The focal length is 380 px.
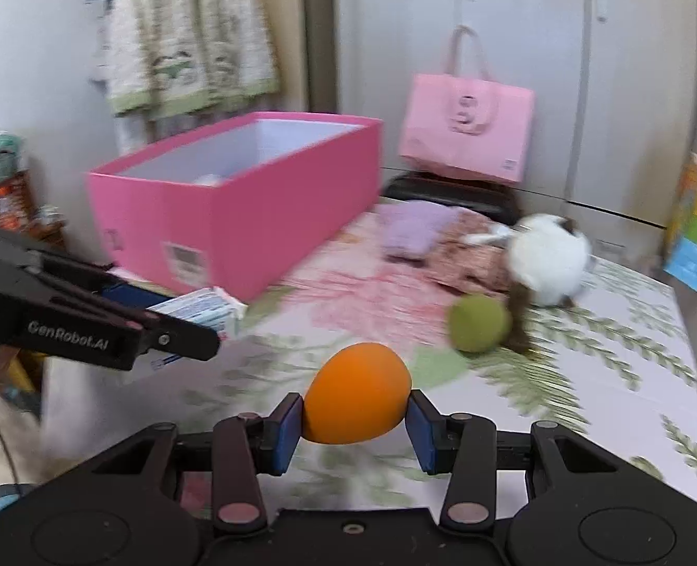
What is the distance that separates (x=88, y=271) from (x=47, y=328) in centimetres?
9.6

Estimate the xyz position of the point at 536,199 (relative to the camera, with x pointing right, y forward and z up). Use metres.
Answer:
(0.538, 1.011, 0.249)

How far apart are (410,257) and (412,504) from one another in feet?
0.760

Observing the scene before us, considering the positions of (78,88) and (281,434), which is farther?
(78,88)

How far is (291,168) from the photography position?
318 mm

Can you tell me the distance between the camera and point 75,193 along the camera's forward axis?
1298mm

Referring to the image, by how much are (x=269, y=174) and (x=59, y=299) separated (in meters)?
0.201

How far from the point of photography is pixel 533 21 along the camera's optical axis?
757 millimetres

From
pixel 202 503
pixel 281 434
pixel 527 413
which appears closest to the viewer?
pixel 281 434

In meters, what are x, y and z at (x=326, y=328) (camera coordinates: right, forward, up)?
(-0.016, 0.291, -0.034)

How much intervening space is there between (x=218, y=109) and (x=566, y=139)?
3.348ft

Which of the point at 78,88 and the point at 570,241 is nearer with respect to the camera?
the point at 570,241

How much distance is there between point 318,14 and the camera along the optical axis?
43.66 inches

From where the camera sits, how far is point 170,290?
33.4 cm

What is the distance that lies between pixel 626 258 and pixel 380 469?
3.776ft

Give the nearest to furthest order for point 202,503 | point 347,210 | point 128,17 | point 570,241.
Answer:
point 202,503
point 570,241
point 347,210
point 128,17

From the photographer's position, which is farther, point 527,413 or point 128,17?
point 128,17

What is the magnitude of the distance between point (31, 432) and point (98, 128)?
126.7 cm

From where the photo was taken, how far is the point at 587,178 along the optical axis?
91.3cm

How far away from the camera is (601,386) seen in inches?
9.06

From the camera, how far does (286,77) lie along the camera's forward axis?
1.220 m

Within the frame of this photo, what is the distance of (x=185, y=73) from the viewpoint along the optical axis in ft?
3.042

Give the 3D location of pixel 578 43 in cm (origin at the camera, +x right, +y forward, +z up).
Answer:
(58.8, 73.6, 63.8)
